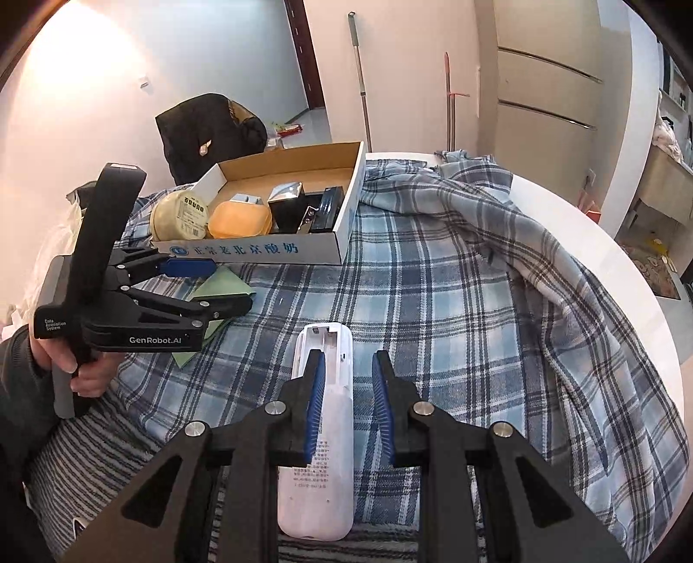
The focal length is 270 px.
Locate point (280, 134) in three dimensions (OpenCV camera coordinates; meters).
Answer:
(-0.772, -1.841, 2.731)

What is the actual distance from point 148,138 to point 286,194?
80.40 inches

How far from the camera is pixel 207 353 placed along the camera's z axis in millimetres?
196

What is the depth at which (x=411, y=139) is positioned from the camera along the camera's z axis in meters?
1.408

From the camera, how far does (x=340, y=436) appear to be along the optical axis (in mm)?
124

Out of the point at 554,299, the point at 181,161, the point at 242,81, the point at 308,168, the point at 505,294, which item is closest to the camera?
the point at 554,299

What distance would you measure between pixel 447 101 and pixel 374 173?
3.775 ft

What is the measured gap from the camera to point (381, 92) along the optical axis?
3.979 ft

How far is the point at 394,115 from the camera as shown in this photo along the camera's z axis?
4.305 ft

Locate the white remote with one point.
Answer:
(323,416)

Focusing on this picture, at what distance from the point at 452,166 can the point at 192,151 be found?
4.941 ft

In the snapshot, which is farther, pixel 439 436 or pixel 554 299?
pixel 554 299

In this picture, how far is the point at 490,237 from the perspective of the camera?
202 mm

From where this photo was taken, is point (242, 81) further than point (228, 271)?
Yes

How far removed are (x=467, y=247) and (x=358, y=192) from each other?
5.07 inches

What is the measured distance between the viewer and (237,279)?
0.790 feet

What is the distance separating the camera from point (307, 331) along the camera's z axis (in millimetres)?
182

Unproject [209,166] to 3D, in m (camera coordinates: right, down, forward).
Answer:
(-0.783, -0.705, 1.270)
